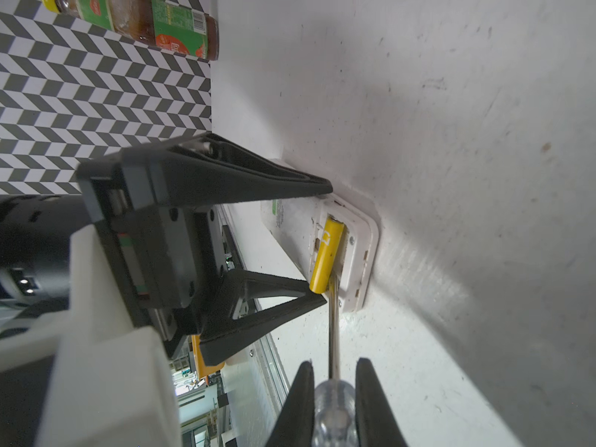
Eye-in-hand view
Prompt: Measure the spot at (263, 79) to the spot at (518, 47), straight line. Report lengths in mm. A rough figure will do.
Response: 225 millimeters.

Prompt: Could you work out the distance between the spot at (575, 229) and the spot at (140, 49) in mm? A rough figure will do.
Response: 666 millimeters.

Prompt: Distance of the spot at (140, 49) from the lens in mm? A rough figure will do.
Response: 522 millimeters.

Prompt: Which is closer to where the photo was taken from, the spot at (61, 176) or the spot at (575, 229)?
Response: The spot at (575, 229).

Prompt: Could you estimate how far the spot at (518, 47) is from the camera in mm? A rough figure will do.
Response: 64 millimeters.

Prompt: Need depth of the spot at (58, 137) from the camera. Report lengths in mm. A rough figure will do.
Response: 540 millimeters.

